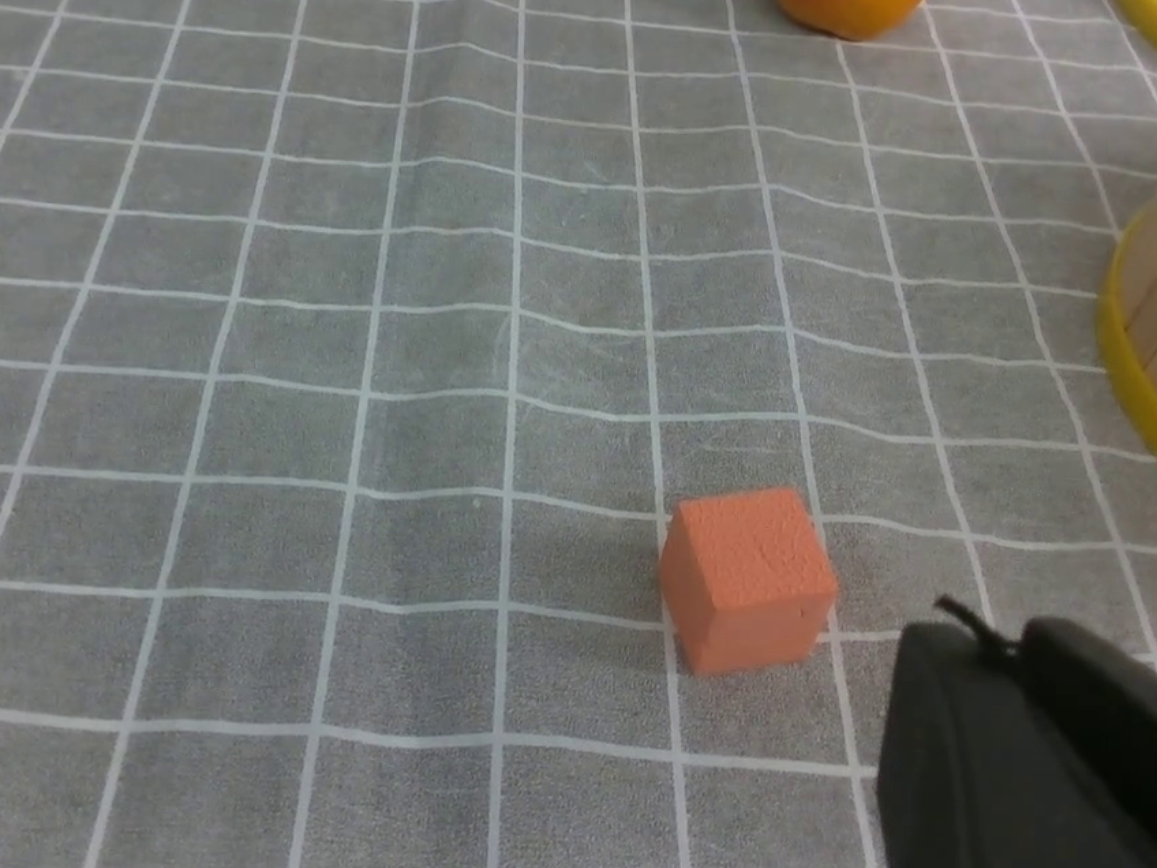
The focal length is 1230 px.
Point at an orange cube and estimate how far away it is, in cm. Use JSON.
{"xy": [744, 571], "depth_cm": 32.5}
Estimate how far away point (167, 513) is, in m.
0.359
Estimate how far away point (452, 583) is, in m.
0.352
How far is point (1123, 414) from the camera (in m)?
0.425
